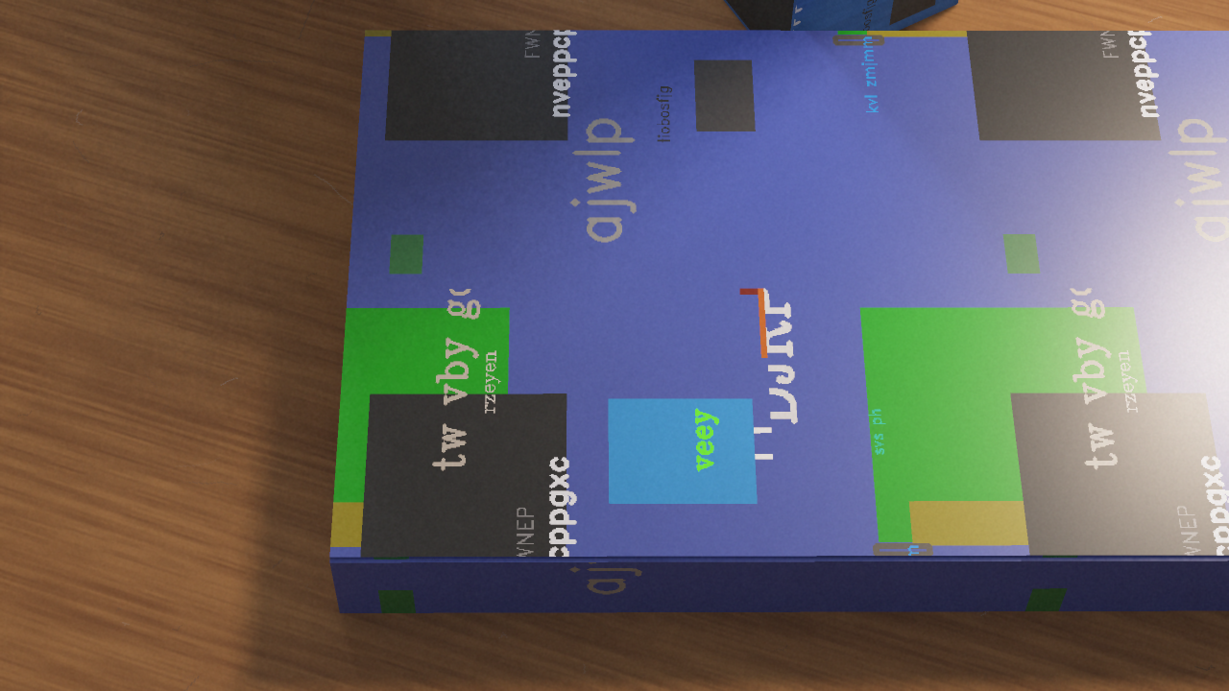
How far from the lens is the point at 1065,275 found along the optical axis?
588mm

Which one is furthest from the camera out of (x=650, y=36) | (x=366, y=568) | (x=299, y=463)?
(x=650, y=36)

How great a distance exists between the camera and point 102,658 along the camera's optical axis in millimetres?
556

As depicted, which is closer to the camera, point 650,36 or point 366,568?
point 366,568

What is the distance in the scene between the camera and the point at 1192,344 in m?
0.577

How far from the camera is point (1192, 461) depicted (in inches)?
21.97

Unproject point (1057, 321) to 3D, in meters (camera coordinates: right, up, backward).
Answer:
(0.111, 0.006, -0.580)

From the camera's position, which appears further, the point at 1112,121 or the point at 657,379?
the point at 1112,121

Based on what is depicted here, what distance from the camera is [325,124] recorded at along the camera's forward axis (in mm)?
647

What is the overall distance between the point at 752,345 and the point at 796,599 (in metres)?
0.064

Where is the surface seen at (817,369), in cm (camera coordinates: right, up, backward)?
(5.0, -0.6, -57.1)

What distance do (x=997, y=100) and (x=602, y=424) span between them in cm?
14.7

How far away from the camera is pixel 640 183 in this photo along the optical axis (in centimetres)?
60.2

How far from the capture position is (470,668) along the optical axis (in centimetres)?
55.6

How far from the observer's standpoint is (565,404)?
0.565 meters

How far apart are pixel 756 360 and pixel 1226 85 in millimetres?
158

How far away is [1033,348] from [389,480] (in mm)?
163

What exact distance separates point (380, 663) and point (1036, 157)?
216 mm

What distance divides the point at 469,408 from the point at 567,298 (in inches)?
1.58

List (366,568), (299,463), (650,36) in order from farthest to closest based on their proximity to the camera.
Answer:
(650,36) → (299,463) → (366,568)

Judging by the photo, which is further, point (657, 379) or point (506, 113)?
point (506, 113)

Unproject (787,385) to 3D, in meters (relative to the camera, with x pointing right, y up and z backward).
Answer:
(0.043, -0.010, -0.569)

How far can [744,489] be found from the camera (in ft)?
1.812
